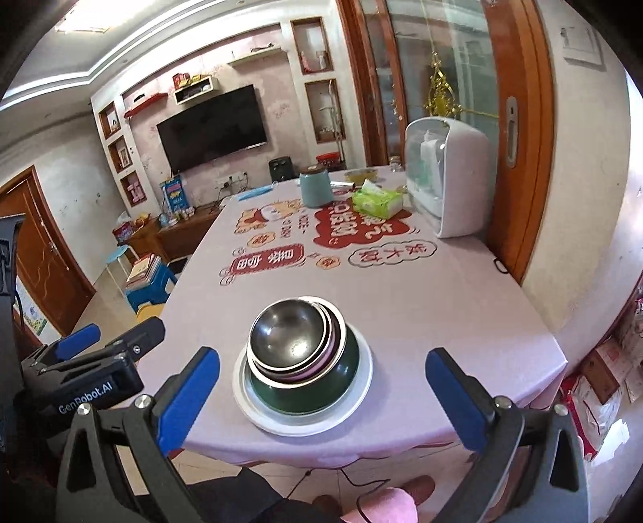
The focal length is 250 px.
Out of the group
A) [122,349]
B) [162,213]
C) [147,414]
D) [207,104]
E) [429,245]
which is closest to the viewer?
[147,414]

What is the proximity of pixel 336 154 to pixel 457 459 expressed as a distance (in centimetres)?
221.4

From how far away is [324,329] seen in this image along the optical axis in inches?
12.23

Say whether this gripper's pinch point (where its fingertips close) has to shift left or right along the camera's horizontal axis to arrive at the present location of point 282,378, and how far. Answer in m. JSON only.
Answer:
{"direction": "left", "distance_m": 0.052}

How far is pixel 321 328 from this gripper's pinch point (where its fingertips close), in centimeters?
18.6

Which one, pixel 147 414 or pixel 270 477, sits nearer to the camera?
pixel 147 414

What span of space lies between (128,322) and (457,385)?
255.8cm

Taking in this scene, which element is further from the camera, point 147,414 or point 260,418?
point 260,418

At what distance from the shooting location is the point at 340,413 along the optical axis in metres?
0.293

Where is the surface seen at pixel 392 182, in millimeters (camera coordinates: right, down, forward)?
(289, -390, 933)

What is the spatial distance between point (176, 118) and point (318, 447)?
274.0cm

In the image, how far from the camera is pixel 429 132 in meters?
0.538

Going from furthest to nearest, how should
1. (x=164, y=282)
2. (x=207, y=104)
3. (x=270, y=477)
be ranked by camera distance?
1. (x=207, y=104)
2. (x=164, y=282)
3. (x=270, y=477)

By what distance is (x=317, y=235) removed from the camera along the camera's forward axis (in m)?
0.696

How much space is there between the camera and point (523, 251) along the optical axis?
394 millimetres

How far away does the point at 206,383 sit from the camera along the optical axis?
0.336 feet

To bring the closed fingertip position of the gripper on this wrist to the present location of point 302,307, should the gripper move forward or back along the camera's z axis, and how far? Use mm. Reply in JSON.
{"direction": "forward", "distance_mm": 211}

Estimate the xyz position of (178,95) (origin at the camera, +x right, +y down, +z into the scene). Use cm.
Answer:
(-134.8, -169.9, 151.5)

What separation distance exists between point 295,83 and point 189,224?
66.11 inches

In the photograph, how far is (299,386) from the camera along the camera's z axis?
284 mm

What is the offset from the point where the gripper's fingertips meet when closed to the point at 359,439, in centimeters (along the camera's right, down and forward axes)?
(4.8, 18.0, 14.8)

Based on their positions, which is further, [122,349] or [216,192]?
[216,192]

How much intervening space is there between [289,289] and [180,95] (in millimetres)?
2353

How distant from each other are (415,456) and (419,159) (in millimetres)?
1066

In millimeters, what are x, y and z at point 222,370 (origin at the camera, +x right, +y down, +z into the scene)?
(-183, 169, 398)

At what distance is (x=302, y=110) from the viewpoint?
184.0cm

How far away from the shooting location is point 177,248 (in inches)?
90.87
